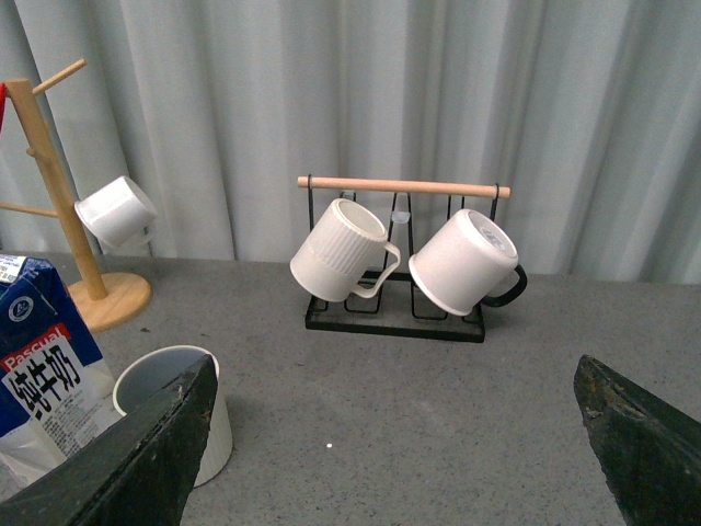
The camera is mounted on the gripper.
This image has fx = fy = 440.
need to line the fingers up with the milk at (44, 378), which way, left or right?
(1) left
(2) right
(1) left
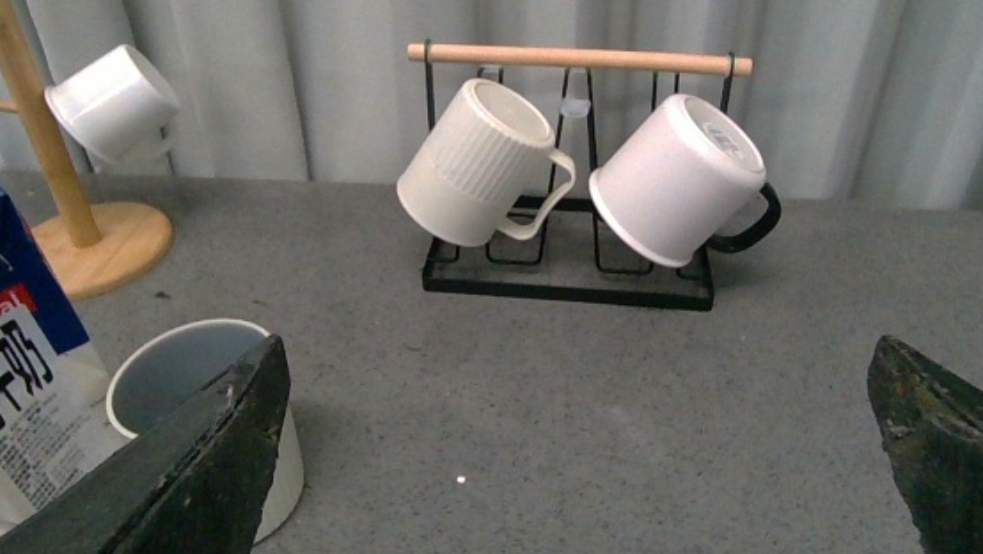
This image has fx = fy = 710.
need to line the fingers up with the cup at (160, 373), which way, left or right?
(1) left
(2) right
(1) left
